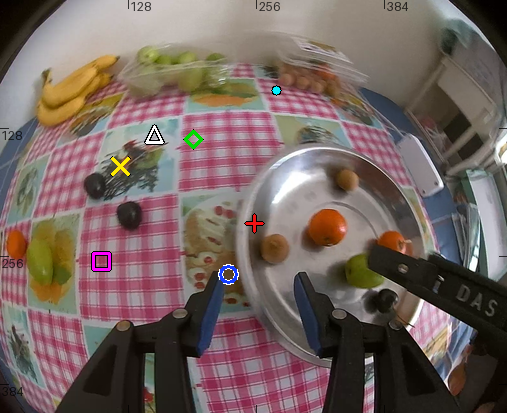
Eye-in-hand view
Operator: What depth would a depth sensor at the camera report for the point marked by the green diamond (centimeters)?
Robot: 22.6cm
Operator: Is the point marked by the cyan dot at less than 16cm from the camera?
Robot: nope
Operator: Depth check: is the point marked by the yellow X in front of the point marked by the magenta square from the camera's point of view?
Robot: nope
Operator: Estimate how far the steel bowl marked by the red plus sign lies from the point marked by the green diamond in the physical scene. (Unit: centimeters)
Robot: 13.6cm
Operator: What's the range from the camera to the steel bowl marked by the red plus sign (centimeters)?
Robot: 16.8cm
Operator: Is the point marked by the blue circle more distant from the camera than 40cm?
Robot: nope
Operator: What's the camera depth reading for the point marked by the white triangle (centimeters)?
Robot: 22.3cm
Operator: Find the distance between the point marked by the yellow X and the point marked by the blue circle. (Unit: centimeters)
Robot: 18.1cm
